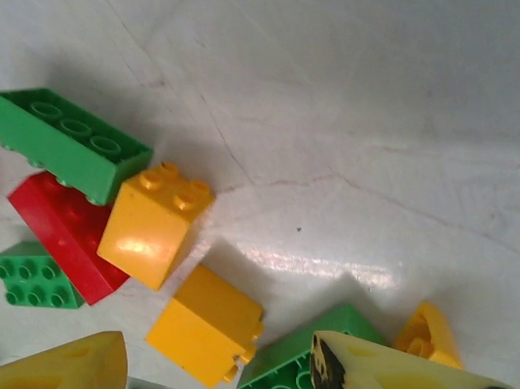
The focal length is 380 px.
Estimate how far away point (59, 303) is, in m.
0.20
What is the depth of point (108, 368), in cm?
8.0
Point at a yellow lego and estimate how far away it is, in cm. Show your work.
Pixel: (204, 325)
Endpoints: (170, 301), (251, 358)
Apparent span = sqrt((251 - 170)^2 + (358 - 301)^2) = 99 px
True span ≈ 4.2 cm
Distance from the camera = focal length * true span / apparent span = 380 * 4.2 / 99 = 16.1 cm
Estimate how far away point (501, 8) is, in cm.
11.9
